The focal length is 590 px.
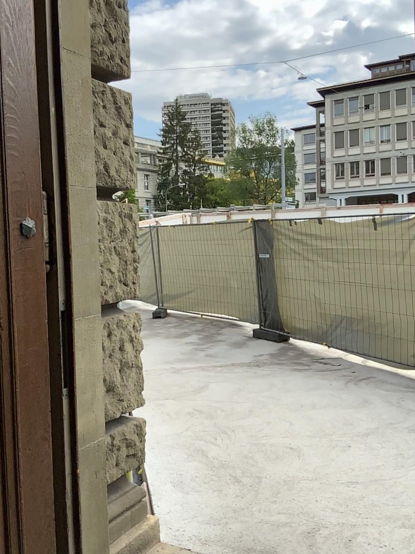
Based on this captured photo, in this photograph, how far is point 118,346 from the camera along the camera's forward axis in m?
2.63

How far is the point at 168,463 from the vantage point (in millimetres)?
3964

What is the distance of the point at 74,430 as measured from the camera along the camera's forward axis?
2.02 meters

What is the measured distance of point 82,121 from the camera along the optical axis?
2302 mm

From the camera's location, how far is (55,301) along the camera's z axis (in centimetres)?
192

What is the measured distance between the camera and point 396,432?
454cm

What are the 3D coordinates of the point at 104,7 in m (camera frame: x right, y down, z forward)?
(-0.44, -1.17, 2.54)

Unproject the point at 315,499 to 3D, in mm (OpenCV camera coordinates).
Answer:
(606, 1244, 3352)

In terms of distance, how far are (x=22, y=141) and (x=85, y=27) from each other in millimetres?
847

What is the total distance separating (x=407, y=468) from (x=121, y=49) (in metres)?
3.00

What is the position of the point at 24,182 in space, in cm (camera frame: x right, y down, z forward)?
(-55, -28, 174)

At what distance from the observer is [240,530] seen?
117 inches

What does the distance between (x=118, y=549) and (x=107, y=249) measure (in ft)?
4.31

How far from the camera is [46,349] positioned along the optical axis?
1843mm

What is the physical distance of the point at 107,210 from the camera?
97.8 inches

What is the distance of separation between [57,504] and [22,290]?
2.36 feet
